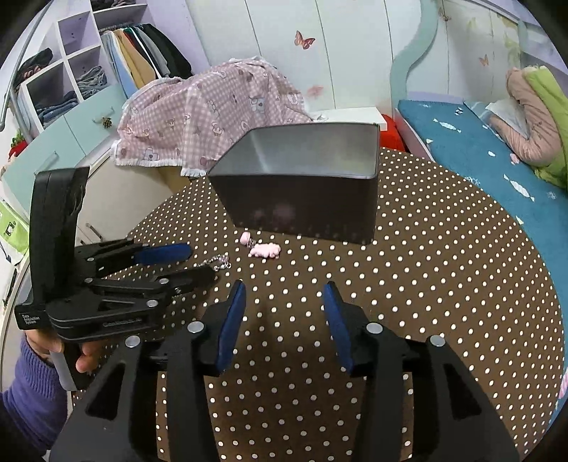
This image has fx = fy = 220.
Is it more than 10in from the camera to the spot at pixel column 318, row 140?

no

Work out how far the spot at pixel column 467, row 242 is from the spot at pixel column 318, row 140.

approximately 165mm

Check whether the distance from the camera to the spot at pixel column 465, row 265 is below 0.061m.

no

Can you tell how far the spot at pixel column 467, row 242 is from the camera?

approximately 145mm

